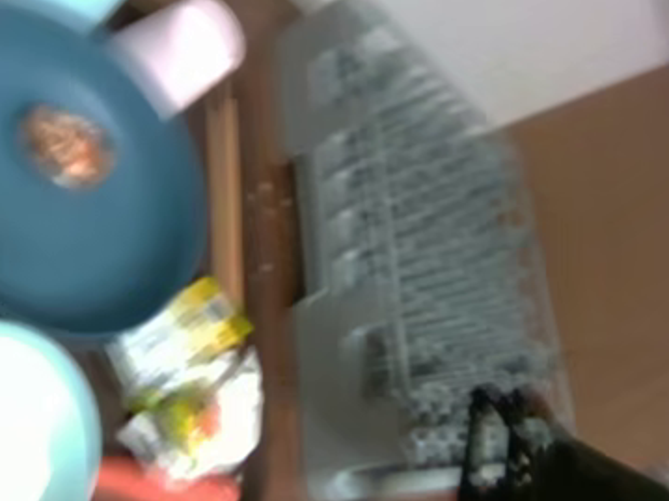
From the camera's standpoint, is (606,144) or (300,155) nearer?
(300,155)

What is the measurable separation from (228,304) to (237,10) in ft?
1.053

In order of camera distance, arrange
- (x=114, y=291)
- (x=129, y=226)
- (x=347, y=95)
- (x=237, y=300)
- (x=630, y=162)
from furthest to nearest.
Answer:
(x=630, y=162)
(x=347, y=95)
(x=237, y=300)
(x=129, y=226)
(x=114, y=291)

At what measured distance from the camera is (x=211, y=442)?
0.369m

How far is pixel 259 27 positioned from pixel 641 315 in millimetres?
697

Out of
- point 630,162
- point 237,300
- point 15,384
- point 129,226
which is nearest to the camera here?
point 15,384

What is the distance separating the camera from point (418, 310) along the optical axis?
640mm

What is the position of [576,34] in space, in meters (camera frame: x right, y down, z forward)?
(0.345, -0.313, 0.928)

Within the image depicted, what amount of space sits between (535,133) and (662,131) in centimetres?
18.9

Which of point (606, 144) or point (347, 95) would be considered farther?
point (606, 144)

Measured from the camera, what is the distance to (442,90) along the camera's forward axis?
79.3cm

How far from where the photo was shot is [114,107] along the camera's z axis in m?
0.394

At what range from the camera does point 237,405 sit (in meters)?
0.416

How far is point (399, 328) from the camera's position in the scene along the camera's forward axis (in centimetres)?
50.2

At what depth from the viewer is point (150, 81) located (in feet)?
1.312

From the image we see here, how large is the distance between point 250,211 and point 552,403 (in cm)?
57.4

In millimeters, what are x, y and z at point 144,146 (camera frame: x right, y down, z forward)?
(-131, -72, 403)

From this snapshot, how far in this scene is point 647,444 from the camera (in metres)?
0.902

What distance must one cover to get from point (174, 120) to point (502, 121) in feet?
2.751

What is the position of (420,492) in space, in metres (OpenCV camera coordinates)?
(0.089, 0.258, 0.658)

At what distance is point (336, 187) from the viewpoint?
56.4cm

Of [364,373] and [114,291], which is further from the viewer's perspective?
[364,373]

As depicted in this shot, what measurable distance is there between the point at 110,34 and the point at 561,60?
0.754m
